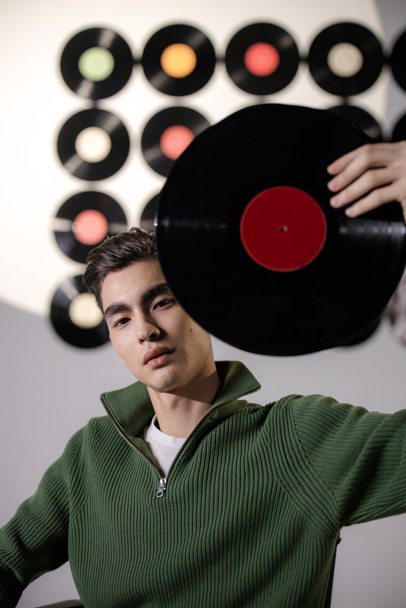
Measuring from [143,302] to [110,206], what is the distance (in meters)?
0.87

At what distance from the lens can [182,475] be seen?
1099 mm

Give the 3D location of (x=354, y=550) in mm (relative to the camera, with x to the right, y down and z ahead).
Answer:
(500, 816, 1854)

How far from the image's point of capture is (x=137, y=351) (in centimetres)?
113

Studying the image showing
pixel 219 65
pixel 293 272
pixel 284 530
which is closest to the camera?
pixel 293 272

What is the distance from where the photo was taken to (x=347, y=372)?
1.89m

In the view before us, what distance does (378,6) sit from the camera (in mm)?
1883

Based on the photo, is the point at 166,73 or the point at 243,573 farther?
the point at 166,73

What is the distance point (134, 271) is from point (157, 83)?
1.01 m

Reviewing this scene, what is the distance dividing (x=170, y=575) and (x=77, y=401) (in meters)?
1.00

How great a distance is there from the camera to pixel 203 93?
6.27 ft

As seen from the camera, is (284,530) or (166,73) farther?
(166,73)

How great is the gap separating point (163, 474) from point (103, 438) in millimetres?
191

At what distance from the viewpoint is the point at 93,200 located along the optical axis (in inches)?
75.9

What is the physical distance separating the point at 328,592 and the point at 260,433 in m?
0.32

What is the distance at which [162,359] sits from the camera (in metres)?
1.11

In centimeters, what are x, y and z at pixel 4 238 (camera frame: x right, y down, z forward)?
(-70, -23, 198)

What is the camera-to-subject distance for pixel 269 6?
190cm

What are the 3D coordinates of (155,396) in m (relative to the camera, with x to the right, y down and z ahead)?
(-0.10, 0.20, 1.21)

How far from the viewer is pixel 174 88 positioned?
1916 mm

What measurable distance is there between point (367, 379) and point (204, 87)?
113 cm

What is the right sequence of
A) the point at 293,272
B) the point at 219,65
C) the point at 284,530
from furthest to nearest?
the point at 219,65 → the point at 284,530 → the point at 293,272
